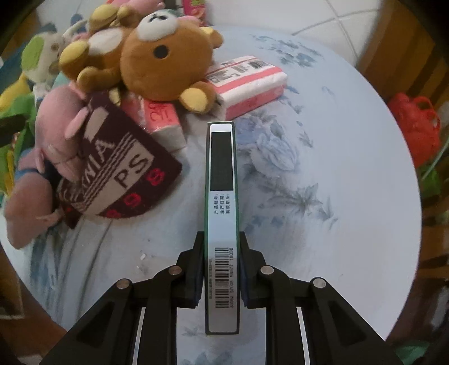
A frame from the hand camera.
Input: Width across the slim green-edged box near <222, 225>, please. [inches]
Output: 0.8 in.
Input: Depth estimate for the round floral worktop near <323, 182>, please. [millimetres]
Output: 197 mm.
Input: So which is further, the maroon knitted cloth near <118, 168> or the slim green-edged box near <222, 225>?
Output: The maroon knitted cloth.
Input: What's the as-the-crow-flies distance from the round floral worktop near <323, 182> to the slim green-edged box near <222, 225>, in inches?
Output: 6.5 in.
